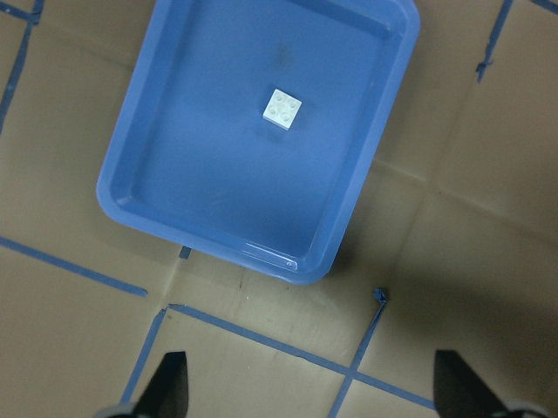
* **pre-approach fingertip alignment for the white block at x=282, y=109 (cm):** left 1.4, up 13.4
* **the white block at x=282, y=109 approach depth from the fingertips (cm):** 28.8
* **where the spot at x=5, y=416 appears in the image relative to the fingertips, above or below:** below
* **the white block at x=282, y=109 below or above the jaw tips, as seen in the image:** above
